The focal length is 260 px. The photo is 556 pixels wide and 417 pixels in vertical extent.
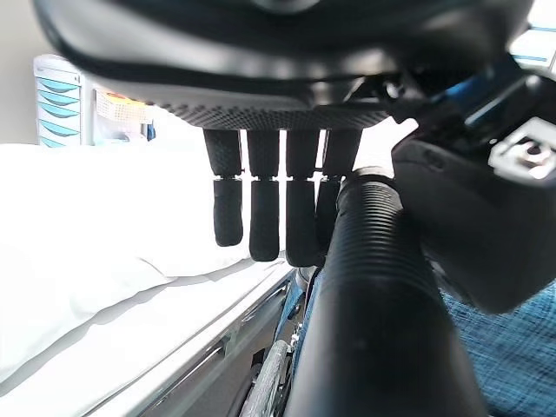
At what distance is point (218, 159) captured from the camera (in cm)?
11.2

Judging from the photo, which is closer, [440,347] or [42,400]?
[440,347]

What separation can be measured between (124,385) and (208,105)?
287 mm

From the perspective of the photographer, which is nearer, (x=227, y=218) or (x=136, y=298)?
(x=227, y=218)

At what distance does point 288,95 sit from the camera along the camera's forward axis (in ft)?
0.197

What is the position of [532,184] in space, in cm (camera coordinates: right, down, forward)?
(4.8, -0.7, 5.3)

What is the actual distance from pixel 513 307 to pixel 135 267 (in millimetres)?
341

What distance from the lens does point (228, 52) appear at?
0.053 metres

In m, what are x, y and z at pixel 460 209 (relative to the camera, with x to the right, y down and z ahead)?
(0.039, -0.002, 0.060)

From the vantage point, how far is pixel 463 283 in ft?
0.225

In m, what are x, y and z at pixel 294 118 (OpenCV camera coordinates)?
(0.001, -0.028, 0.073)

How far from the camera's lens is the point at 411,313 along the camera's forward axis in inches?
1.75

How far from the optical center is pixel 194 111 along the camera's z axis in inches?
2.76

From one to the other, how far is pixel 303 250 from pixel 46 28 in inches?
3.99

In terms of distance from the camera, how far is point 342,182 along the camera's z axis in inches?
4.33

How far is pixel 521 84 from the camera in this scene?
52 millimetres

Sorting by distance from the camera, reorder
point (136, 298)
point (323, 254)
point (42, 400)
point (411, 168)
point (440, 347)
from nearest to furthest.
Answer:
point (440, 347), point (411, 168), point (323, 254), point (42, 400), point (136, 298)

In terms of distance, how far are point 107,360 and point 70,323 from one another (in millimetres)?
49

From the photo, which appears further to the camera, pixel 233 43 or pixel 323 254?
pixel 323 254

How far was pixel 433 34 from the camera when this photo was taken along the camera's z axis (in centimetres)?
4.6

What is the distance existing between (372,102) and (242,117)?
0.035 metres

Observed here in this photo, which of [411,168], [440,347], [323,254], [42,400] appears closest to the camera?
[440,347]
